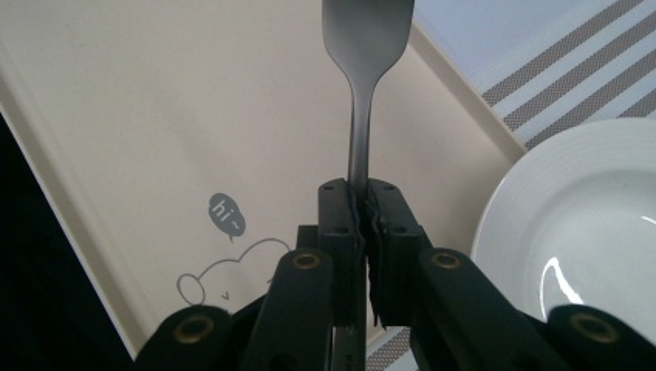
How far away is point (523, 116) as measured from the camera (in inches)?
9.38

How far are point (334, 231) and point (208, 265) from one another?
16.1cm

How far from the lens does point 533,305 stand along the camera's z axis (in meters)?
0.20

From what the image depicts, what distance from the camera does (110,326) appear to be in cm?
21.1

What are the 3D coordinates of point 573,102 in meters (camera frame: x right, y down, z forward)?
(0.177, -0.059, 0.240)

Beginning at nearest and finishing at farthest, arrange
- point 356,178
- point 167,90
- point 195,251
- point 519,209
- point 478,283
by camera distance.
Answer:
point 478,283 < point 356,178 < point 519,209 < point 195,251 < point 167,90

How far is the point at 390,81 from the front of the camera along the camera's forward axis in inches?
9.51

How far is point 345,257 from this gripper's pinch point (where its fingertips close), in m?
0.04

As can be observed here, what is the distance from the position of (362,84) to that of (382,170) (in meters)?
0.14

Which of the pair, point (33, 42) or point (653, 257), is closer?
point (653, 257)

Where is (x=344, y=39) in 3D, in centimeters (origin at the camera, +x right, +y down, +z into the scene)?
(0.5, -4.1, 9.5)

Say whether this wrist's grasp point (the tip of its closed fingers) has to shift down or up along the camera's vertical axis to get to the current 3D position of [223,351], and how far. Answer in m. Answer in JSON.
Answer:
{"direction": "down", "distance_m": 0.019}

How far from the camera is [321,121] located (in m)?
0.23

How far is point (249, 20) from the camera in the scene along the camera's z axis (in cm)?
25.2

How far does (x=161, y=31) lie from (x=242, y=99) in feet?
0.28

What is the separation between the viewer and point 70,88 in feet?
0.79

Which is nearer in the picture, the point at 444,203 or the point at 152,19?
the point at 444,203

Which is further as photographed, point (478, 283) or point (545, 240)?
point (545, 240)

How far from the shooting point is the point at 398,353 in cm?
20.4

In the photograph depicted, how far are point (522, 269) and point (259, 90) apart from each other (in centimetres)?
20.6

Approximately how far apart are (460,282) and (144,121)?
9.36 inches

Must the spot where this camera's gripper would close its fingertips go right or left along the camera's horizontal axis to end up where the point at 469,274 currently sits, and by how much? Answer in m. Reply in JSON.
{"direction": "right", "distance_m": 0.019}

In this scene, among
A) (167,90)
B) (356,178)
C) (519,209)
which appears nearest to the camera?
(356,178)

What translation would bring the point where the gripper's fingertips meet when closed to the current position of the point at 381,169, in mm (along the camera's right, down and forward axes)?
(28, -17, 115)

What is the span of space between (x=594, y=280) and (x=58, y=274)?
341 millimetres

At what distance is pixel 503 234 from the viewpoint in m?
0.19

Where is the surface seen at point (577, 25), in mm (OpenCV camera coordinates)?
(191, -122, 254)
